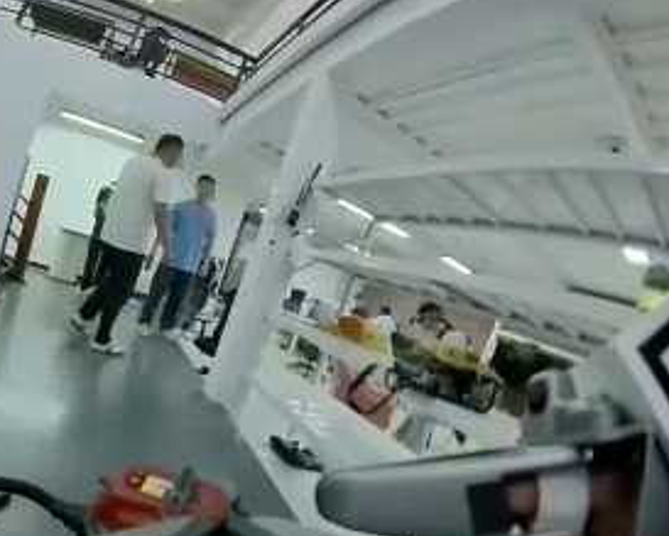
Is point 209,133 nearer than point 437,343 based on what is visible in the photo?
No

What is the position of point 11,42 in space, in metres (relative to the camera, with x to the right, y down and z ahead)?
(-2.288, -1.930, 2.008)

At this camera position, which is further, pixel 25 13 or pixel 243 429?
pixel 25 13

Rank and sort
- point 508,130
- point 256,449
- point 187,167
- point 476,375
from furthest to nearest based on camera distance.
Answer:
1. point 187,167
2. point 508,130
3. point 256,449
4. point 476,375

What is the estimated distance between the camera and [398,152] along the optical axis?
12.028 feet

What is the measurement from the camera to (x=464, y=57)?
7.445 ft

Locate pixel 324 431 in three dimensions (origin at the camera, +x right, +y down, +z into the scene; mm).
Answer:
(-17, 760, 1651)

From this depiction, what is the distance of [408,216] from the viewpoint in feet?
8.104

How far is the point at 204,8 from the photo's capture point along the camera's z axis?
6374 mm

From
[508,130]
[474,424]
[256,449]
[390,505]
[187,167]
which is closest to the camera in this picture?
[390,505]

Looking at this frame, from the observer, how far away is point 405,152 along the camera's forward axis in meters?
3.565

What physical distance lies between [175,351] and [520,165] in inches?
117.30

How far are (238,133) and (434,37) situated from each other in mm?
2614

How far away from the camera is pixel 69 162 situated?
4.310 metres

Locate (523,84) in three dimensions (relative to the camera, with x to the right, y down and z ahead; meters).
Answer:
(1.258, -1.189, 2.382)

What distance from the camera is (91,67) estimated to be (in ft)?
11.766

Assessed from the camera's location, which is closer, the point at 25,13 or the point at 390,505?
the point at 390,505

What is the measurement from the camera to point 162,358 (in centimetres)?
279.4

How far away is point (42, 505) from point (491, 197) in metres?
1.985

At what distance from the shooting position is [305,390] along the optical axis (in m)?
2.330

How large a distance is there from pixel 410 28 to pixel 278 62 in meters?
1.500

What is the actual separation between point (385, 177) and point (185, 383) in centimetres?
191.7

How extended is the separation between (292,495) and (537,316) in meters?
1.435
